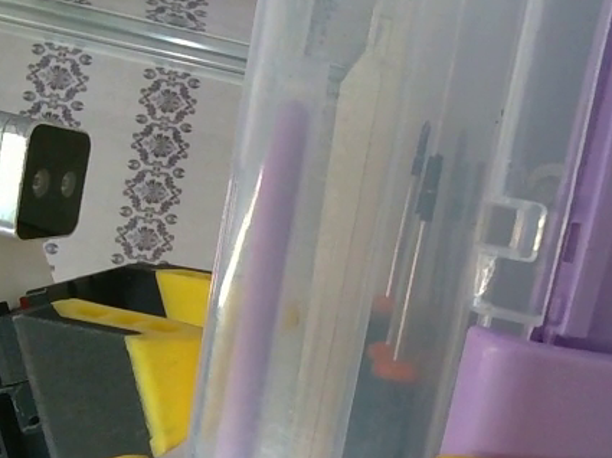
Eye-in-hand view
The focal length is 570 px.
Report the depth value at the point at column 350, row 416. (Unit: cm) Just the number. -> 10.2
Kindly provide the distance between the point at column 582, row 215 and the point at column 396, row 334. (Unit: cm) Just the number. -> 3.7
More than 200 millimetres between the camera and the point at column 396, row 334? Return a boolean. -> false
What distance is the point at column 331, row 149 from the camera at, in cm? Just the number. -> 10.5
